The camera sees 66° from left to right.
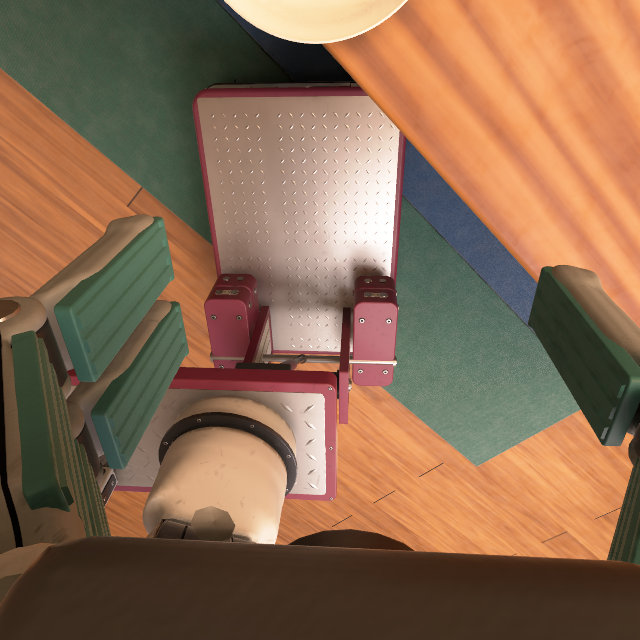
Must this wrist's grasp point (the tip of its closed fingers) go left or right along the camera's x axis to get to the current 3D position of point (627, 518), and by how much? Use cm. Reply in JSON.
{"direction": "right", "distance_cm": 3.8}

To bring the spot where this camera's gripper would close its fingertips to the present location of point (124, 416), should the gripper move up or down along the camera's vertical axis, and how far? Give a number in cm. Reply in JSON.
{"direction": "down", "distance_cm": 2.6}

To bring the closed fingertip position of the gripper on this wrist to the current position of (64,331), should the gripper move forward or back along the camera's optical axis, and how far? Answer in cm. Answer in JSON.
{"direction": "back", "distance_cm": 3.9}

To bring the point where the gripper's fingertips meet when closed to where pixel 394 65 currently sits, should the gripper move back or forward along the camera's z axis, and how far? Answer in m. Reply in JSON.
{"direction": "forward", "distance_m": 0.390}

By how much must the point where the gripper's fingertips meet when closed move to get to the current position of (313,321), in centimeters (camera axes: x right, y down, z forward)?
(-2.9, 0.8, 140.5)

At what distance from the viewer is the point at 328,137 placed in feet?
4.07

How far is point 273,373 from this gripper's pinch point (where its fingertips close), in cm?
46.4

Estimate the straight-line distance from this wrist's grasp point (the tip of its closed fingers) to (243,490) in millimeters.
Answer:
432

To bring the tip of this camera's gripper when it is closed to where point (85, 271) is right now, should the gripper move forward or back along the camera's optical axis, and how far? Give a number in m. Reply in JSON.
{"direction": "back", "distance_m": 0.031}

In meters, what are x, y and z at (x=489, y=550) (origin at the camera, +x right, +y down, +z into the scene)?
(0.855, 1.162, 2.484)

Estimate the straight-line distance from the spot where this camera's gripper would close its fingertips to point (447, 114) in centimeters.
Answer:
48.7

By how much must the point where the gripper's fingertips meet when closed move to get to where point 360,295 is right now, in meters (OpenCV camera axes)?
(0.102, -0.063, 1.206)

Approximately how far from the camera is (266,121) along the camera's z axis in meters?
1.23

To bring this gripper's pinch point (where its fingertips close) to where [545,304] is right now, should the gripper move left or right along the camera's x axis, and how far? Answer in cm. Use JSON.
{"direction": "right", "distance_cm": 5.0}

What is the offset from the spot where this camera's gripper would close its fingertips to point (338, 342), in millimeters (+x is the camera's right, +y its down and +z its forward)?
(51, 75, 1441)

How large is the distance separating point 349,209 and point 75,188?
93.1 cm

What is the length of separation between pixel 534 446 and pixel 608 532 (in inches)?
28.25

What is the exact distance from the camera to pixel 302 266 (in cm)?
143.8

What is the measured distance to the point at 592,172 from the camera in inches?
22.30

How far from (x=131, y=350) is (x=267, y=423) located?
463 millimetres
